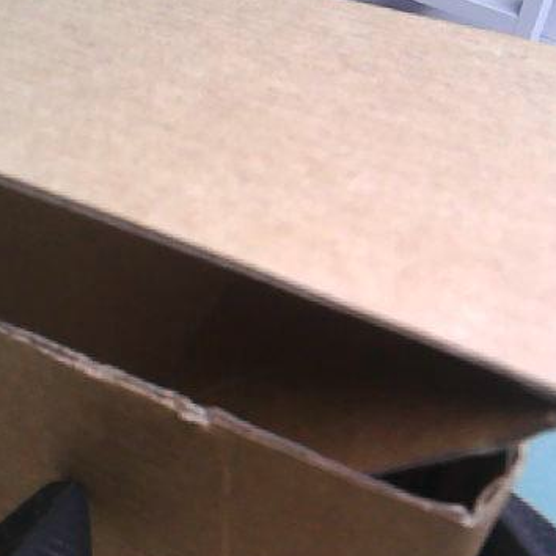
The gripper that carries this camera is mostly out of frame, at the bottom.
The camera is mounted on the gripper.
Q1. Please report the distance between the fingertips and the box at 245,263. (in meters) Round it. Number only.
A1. 0.05

